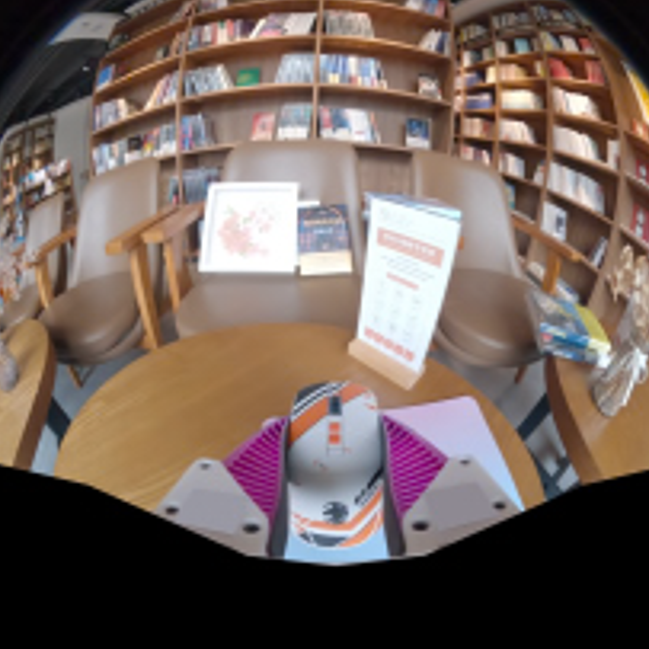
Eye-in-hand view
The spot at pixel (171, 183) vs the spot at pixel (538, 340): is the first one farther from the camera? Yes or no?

yes

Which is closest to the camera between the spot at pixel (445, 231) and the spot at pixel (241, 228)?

the spot at pixel (445, 231)

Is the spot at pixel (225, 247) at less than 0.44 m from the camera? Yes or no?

no

